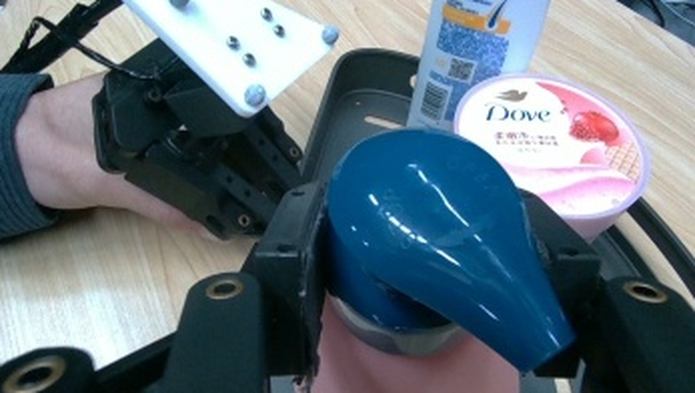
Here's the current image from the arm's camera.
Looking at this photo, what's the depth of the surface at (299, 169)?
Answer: Relative to the camera, the surface at (299, 169) sits at a depth of 234 mm.
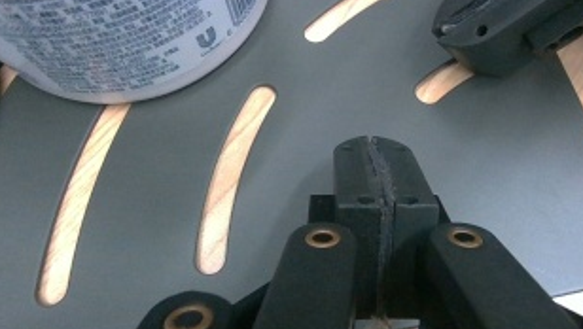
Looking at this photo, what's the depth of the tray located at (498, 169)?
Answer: Relative to the camera, the tray located at (498, 169) sits at a depth of 109 mm.
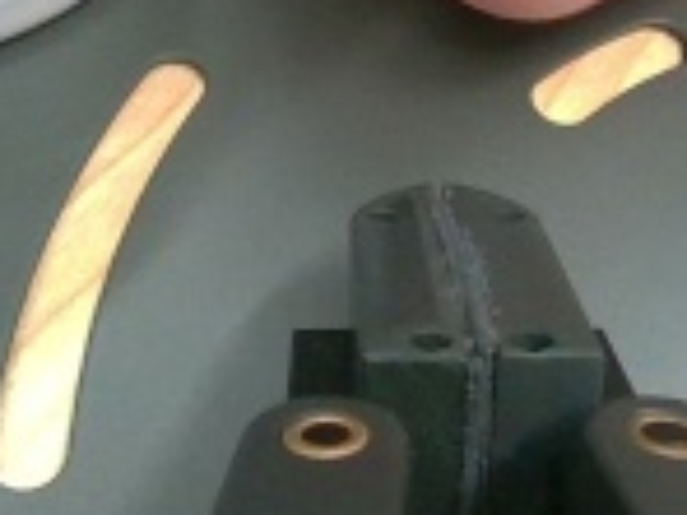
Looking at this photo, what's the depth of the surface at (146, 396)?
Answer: Relative to the camera, the surface at (146, 396) sits at a depth of 106 mm.
